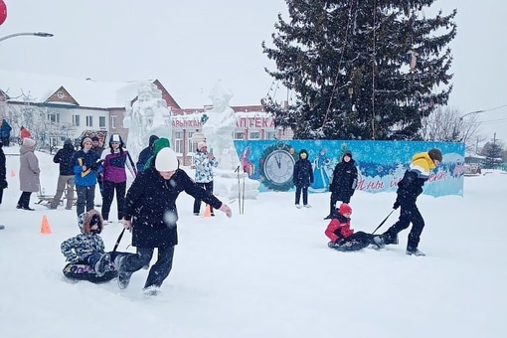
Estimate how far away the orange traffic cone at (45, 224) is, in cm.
884.4
